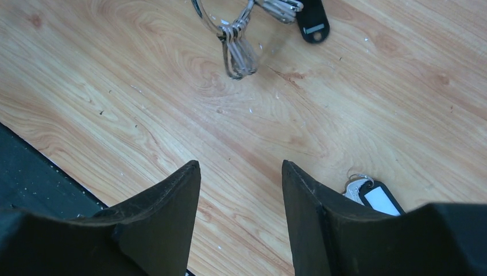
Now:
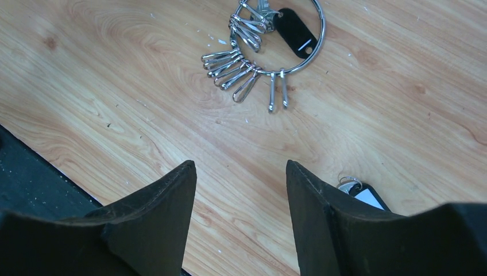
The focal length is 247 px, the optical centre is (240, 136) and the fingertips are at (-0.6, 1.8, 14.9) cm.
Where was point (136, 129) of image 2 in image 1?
[131, 117]
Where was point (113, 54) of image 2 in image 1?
[105, 34]
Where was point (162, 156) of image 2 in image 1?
[159, 147]
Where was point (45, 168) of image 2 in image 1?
[34, 157]
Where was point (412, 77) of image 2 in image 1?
[435, 66]
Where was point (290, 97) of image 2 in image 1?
[299, 85]
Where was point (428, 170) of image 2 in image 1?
[446, 168]
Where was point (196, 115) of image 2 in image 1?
[196, 103]
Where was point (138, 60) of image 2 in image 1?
[132, 41]
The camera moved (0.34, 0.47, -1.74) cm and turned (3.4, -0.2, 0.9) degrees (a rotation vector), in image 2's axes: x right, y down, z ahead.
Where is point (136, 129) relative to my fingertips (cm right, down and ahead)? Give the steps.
In image 1: (131, 117)
Lens distortion: small
Without the rotation = (131, 117) rotated by (-3.4, 0.2, -0.9) degrees = (132, 133)
Shift in x = 132 - 136 = -4 px, too small to triangulate
Estimated depth ~ 25.4 cm
Right of the camera = (x - centre x) * depth / focal length = (136 - 240) * 25.4 / 247 = -10.7 cm
Down from the camera = (y - centre y) * depth / focal length = (129 - 136) * 25.4 / 247 = -0.7 cm
Offset = (right, down, depth) - fingertips = (-10.7, -0.7, 25.4) - (-0.6, 1.8, 14.9) = (-10.1, -2.5, 10.5) cm
Between the fingers? no
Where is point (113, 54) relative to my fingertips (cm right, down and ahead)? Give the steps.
In image 1: (105, 34)
Lens distortion: small
Without the rotation = (105, 34) rotated by (-3.4, 0.2, -0.9) degrees = (108, 53)
Shift in x = 108 - 113 = -5 px, too small to triangulate
Estimated depth ~ 25.7 cm
Right of the camera = (x - centre x) * depth / focal length = (113 - 240) * 25.7 / 247 = -13.2 cm
Down from the camera = (y - centre y) * depth / focal length = (54 - 136) * 25.7 / 247 = -8.5 cm
Offset = (right, down, depth) - fingertips = (-13.2, -8.5, 25.7) - (-0.6, 1.8, 14.9) = (-12.6, -10.3, 10.8) cm
Between the fingers? no
